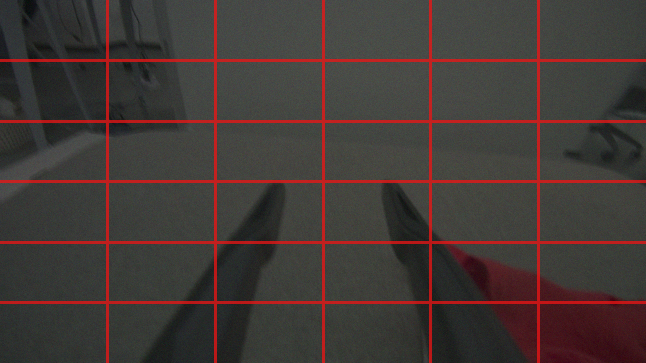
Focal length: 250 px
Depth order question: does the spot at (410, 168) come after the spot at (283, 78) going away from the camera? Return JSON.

{"result": false}

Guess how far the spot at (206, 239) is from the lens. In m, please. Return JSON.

{"result_m": 0.229}

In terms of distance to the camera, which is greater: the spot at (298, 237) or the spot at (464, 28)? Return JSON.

{"result": "spot at (464, 28)"}

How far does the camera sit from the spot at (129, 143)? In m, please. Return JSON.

{"result_m": 0.372}

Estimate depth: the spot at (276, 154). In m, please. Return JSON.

{"result_m": 0.369}

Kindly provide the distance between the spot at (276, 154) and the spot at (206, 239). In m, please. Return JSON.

{"result_m": 0.172}

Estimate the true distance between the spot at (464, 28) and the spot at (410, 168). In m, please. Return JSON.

{"result_m": 0.409}

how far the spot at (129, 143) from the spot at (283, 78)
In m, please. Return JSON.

{"result_m": 0.362}

